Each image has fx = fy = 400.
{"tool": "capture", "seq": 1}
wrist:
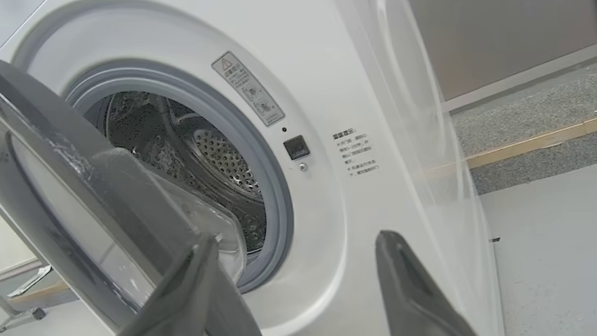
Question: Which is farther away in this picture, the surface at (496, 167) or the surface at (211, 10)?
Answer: surface at (496, 167)

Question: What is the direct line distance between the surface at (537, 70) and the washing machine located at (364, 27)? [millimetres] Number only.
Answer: 1026

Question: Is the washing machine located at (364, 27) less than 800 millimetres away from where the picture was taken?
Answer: yep

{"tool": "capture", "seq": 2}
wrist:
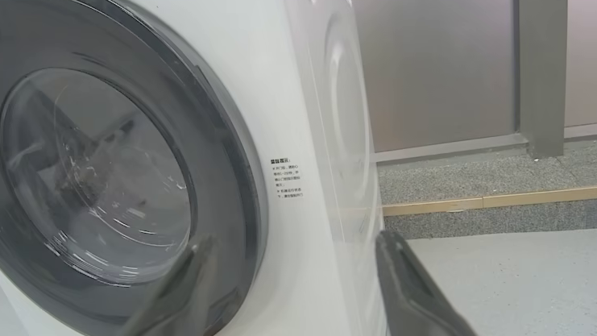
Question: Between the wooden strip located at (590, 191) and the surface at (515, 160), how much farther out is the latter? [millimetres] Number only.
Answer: 250

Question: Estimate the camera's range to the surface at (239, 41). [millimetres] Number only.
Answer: 406

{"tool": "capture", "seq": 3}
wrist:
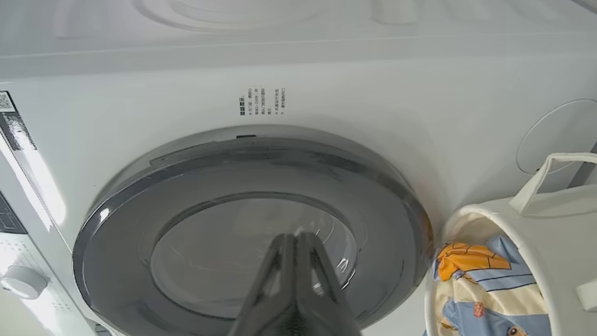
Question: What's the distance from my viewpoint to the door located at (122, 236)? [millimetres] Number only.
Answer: 470

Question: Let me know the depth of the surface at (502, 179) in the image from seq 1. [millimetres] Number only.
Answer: 1008

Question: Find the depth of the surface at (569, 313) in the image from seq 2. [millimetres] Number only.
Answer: 771

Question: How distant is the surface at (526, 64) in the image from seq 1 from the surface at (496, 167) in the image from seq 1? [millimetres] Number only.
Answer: 410

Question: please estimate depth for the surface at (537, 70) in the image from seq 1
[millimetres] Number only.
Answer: 1172

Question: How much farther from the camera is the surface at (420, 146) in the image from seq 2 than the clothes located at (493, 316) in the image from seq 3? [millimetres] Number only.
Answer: 937

